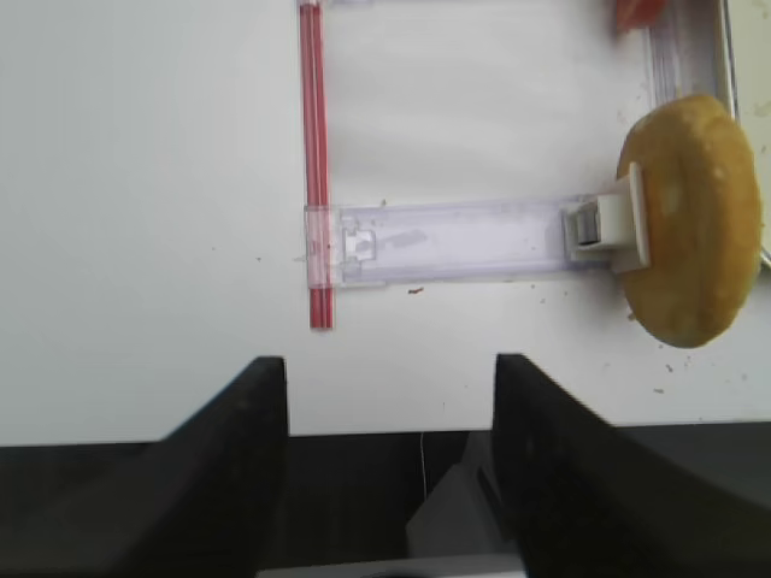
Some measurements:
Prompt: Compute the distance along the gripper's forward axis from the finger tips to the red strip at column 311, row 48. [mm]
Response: 200

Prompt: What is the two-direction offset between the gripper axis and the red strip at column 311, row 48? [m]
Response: 0.04 left; 0.06 up

